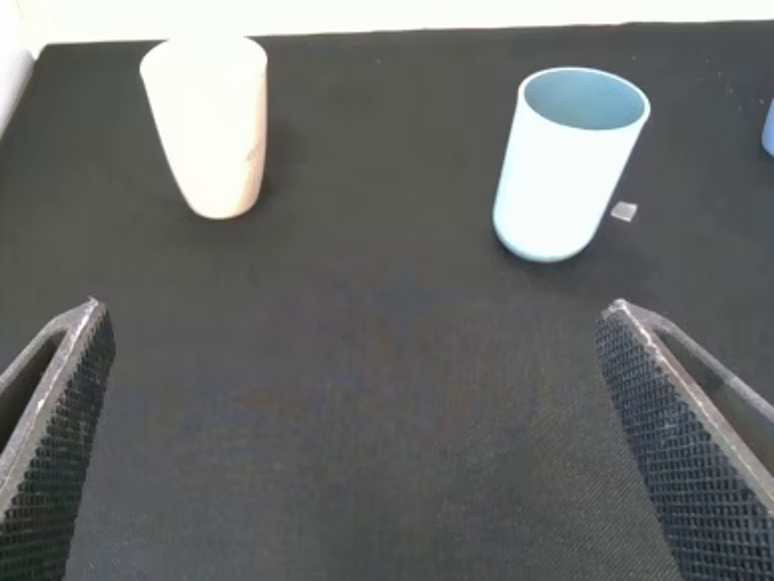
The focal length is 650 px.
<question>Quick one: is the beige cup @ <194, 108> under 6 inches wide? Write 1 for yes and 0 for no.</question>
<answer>1</answer>
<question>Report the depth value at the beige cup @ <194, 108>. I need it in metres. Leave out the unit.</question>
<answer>0.386</answer>
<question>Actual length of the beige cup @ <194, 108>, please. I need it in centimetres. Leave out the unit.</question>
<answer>11.5</answer>
